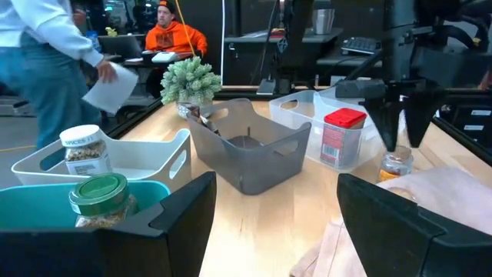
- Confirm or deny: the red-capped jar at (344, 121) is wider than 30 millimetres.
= Yes
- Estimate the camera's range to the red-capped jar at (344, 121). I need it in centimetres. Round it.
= 39
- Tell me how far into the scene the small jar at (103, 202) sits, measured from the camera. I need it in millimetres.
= 198
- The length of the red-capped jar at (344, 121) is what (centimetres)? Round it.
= 10
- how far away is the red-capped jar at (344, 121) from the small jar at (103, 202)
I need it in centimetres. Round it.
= 34
